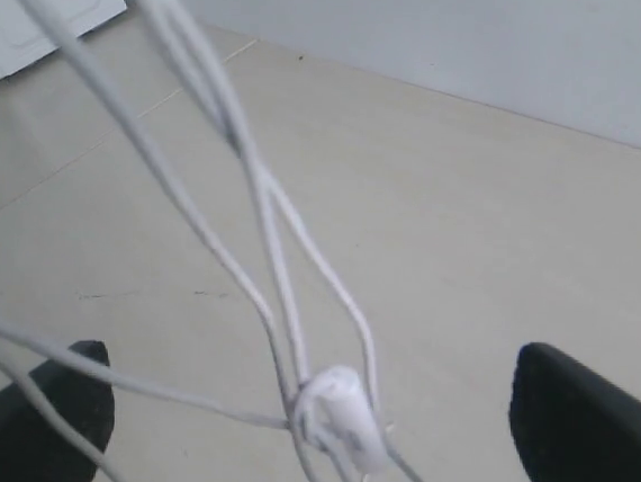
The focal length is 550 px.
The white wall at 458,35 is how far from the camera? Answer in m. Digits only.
0.564
